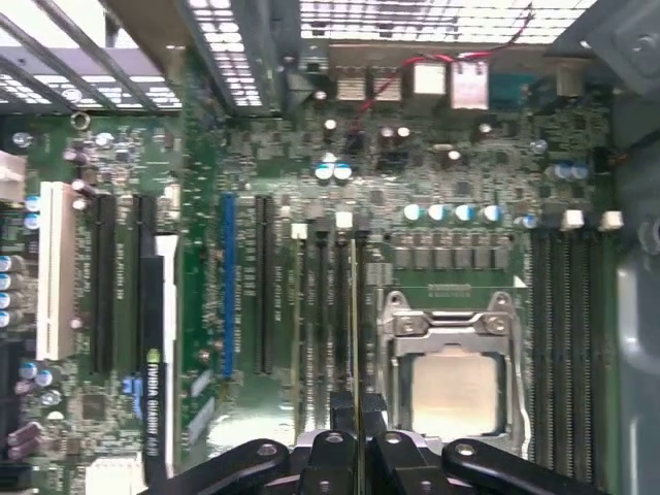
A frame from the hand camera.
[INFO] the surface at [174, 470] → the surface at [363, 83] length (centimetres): 18.4
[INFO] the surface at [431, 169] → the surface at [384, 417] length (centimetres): 13.2
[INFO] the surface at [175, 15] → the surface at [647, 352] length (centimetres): 25.3
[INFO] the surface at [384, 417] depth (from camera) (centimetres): 13.7
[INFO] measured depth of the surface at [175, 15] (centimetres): 12.7
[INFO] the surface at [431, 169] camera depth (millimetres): 216
